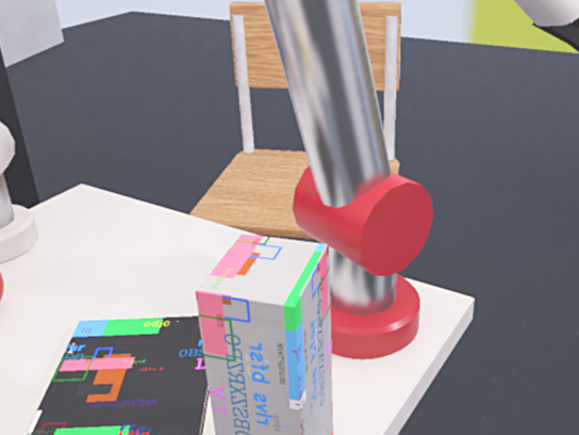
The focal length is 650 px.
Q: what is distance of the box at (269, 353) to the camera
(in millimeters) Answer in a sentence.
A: The camera is 395mm from the box at (269, 353).
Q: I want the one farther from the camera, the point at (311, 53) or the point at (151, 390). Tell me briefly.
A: Probably the point at (151, 390).
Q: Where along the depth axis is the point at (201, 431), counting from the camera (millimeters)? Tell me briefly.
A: Roughly 532mm.
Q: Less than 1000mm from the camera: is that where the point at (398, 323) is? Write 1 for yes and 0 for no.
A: 1
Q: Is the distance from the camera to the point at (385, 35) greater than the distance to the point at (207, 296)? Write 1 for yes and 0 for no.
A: 1
